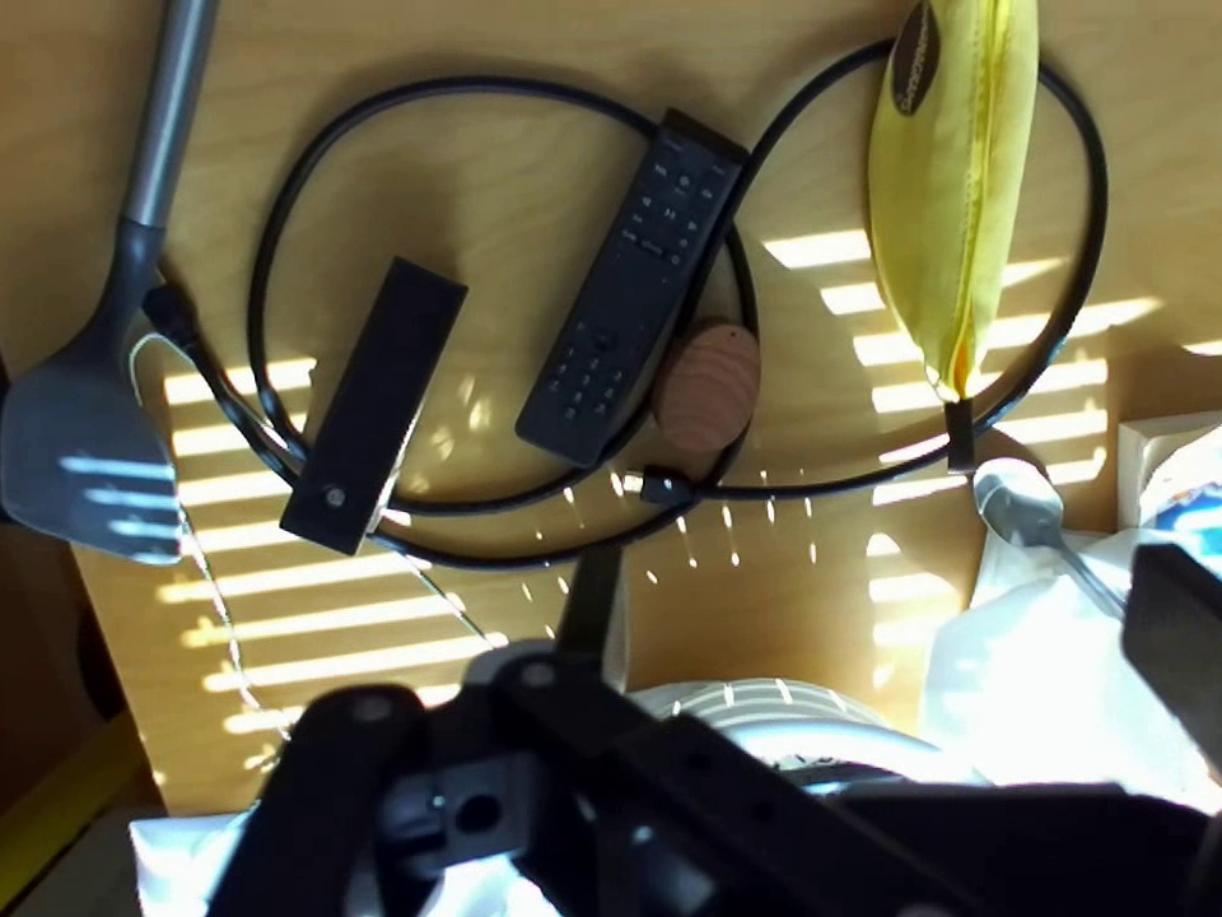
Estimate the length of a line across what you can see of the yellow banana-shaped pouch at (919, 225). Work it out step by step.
Actual span: about 7.6 cm
Edges: (865, 217), (1011, 239)
Span in the image = sqrt((1011 - 865)^2 + (239 - 217)^2) = 148 px
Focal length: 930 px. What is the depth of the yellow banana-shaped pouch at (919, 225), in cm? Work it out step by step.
Depth = focal length * actual span / span in the image = 930 * 7.6 / 148 = 47.8 cm
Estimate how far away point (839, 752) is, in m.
0.393
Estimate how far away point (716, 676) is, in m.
0.552
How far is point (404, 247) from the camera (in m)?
0.481
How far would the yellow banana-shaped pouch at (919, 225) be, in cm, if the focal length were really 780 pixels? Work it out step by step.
Depth = focal length * actual span / span in the image = 780 * 7.6 / 148 = 40.1 cm
